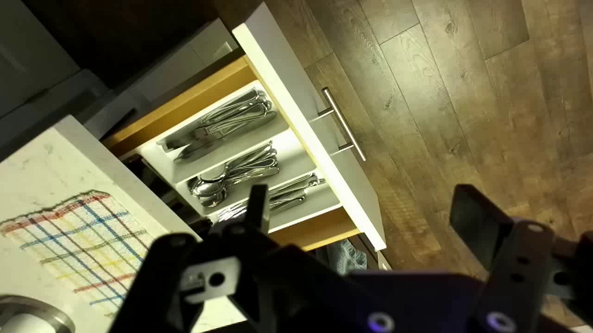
Prompt: How far from the camera would you say the spot at (507, 165) is? Answer in cm. Roughly is fine. Format: JSON
Response: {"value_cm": 147}

Prompt: Give the depth of the spot at (387, 176) relative to the camera. Answer in cm. Roughly is fine. Format: JSON
Response: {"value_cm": 155}

Prompt: How far off is the spot at (507, 259) from whoever took this picture? Answer in cm. Roughly is fine. Format: JSON
Response: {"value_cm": 9}

